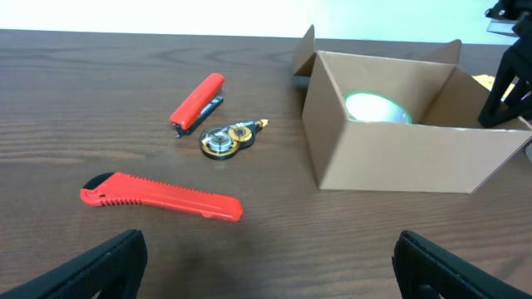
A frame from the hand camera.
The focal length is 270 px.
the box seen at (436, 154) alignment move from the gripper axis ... 7 in to the right, 2 in down
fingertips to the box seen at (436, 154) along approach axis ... 7 in
